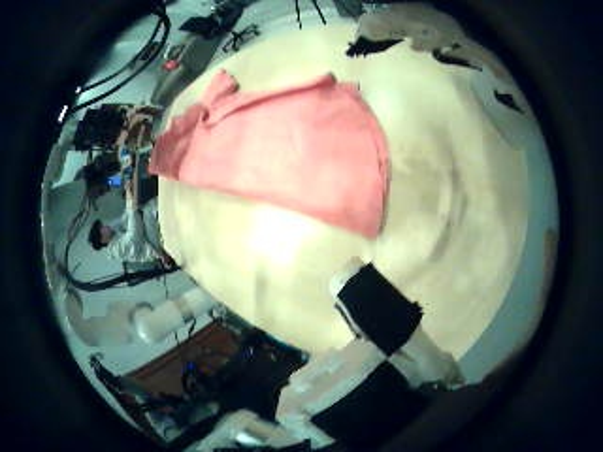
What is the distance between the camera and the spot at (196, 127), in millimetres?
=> 284 mm or so.
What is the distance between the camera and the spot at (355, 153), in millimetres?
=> 171 mm or so.
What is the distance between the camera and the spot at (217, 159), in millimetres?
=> 250 mm or so.
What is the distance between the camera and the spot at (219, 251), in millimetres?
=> 324 mm or so.
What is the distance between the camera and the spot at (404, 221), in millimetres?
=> 158 mm or so.
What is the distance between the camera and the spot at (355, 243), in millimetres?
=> 190 mm or so.
